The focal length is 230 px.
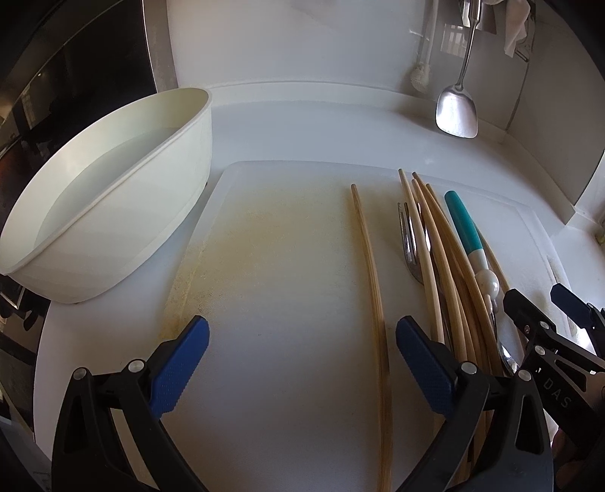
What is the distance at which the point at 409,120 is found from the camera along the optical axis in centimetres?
33.1

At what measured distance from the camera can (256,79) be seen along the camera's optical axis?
0.34 m

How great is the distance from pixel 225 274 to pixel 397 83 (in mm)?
449

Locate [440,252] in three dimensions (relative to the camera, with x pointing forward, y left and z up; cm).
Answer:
(12.6, -8.5, 0.0)

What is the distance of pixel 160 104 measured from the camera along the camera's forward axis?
0.736 ft

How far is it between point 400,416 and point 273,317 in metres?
0.09

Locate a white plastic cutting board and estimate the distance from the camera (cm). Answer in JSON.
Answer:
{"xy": [287, 265], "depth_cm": 14.1}

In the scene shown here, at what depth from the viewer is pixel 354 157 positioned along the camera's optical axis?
0.23 meters

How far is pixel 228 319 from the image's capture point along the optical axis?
4.72 inches

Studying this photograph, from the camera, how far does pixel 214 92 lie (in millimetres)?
343

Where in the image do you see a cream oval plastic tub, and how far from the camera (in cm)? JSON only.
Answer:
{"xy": [114, 189], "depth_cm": 8.9}

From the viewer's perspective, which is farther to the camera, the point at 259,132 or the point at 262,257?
the point at 259,132

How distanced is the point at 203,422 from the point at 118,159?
0.31 metres

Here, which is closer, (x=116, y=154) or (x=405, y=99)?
(x=116, y=154)

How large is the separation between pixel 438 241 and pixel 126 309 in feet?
0.71

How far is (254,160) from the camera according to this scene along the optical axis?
0.21 meters

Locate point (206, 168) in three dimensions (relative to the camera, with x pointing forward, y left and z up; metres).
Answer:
(0.183, 0.085, 0.074)

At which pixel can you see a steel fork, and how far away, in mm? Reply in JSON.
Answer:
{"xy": [410, 242], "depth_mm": 141}

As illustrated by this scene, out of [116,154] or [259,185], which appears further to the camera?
[116,154]

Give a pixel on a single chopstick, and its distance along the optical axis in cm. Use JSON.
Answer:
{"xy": [373, 288], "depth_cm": 13.1}

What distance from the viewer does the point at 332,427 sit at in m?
0.09
